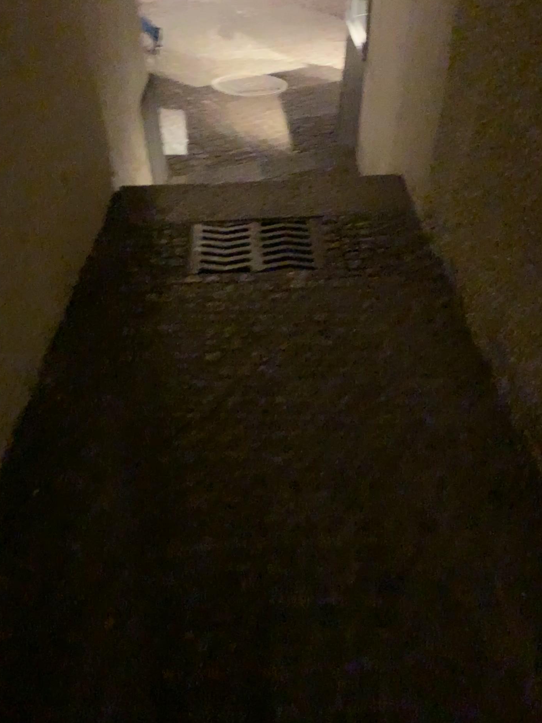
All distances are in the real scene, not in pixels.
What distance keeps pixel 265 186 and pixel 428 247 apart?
3.07ft

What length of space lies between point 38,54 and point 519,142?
1.48 meters

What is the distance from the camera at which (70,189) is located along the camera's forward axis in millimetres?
2190

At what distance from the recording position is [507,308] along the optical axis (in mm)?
1551

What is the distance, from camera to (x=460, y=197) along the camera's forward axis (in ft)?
5.94

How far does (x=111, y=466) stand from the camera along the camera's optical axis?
1571 mm

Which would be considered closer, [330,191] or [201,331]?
[201,331]

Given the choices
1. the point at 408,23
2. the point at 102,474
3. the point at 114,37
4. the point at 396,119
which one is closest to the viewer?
the point at 102,474

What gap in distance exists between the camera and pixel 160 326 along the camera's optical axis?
201 centimetres

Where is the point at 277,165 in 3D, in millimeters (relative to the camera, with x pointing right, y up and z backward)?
(44, 1351, -4226)

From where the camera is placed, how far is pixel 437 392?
1752 millimetres

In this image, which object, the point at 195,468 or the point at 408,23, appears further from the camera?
the point at 408,23

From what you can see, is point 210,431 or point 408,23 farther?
point 408,23

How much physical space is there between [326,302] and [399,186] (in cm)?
86

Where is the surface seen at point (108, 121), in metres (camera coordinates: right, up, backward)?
(-0.74, 1.09, -2.79)

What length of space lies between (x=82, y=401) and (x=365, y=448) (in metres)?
0.80

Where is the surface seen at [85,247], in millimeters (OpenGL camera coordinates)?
(-709, 435, -2336)

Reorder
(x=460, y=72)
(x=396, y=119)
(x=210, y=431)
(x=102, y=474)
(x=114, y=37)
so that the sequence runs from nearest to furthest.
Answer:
(x=102, y=474)
(x=210, y=431)
(x=460, y=72)
(x=396, y=119)
(x=114, y=37)

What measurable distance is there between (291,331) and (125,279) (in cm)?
68

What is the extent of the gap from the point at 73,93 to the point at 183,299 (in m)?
0.89

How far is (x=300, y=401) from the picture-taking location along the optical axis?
1746 millimetres

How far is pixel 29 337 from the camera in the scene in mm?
1793

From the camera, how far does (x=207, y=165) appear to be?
4347 millimetres
